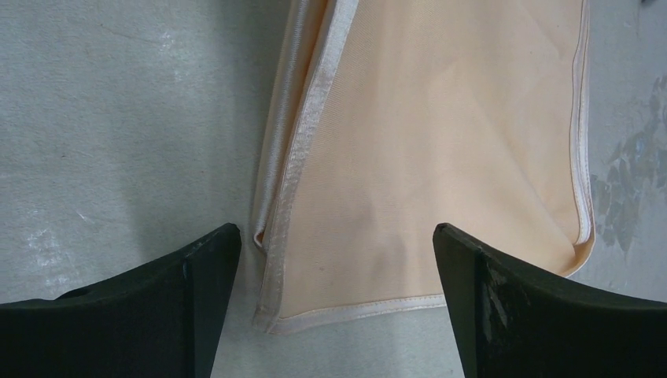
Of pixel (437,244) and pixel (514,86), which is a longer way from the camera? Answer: Pixel (514,86) is the more distant one.
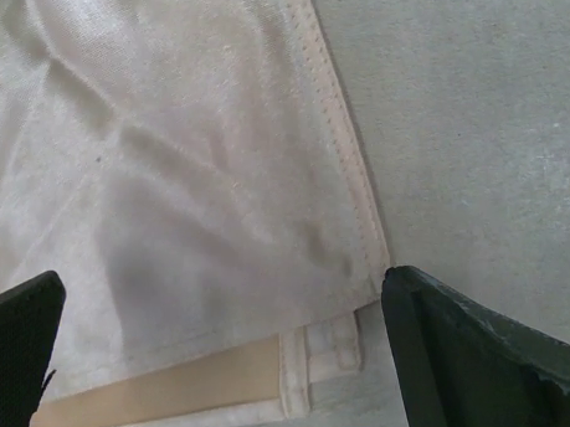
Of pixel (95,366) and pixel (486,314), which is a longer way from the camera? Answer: Pixel (95,366) is the more distant one.
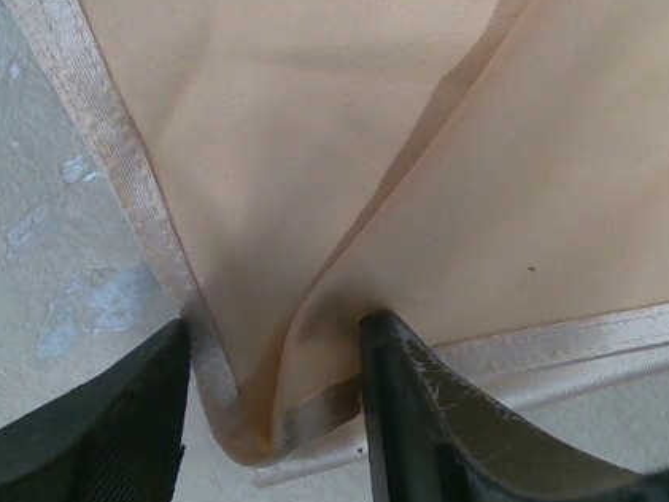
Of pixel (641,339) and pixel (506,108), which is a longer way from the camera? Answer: Pixel (641,339) is the more distant one.
